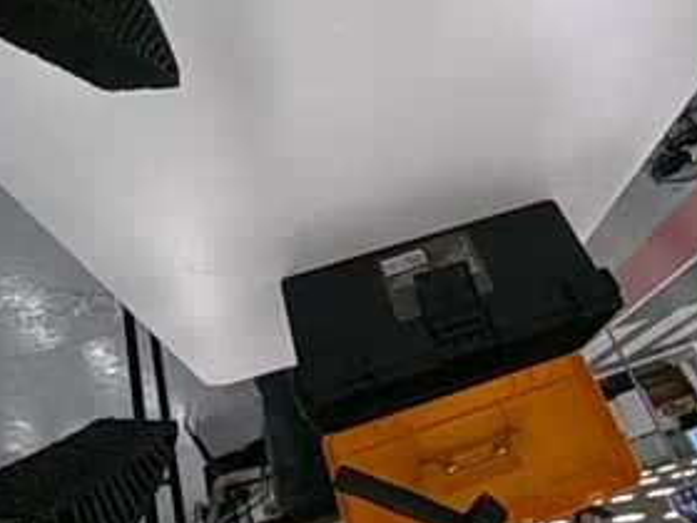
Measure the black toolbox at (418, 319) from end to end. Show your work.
Real size ≈ 32.2 cm
Edges: (299, 359), (590, 262)
Size in pixels = √((590 − 299)² + (359 − 262)²) = 307 px
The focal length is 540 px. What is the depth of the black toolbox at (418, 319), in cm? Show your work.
Distance from the camera = focal length × real size ÷ size in pixels = 540 × 32.2 ÷ 307 = 56.6 cm
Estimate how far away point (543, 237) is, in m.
0.599
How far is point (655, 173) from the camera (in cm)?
245.0
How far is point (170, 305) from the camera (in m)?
0.563
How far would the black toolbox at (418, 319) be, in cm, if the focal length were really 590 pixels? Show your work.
Distance from the camera = focal length × real size ÷ size in pixels = 590 × 32.2 ÷ 307 = 61.9 cm
